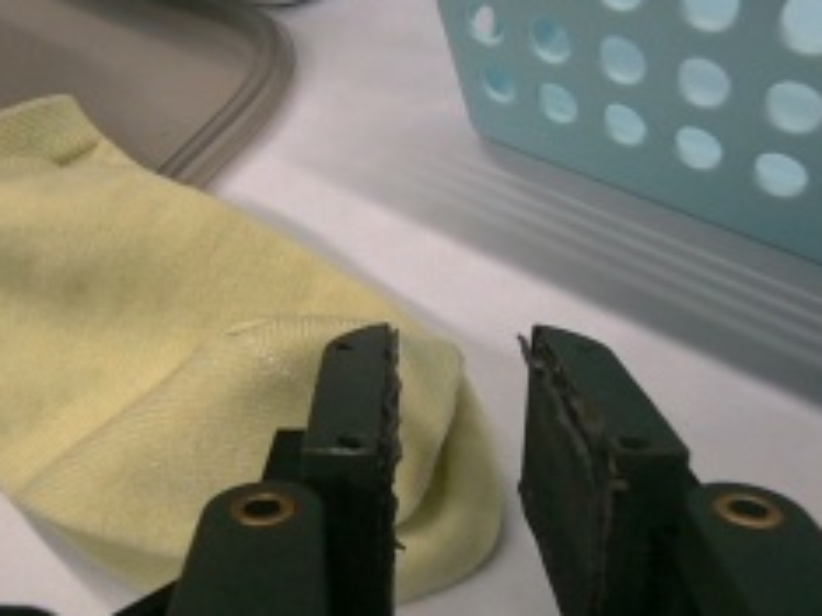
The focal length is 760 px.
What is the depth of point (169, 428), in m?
0.114
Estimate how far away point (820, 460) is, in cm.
12.5
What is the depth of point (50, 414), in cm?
15.6
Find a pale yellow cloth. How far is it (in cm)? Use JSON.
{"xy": [15, 285], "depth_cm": 16.7}
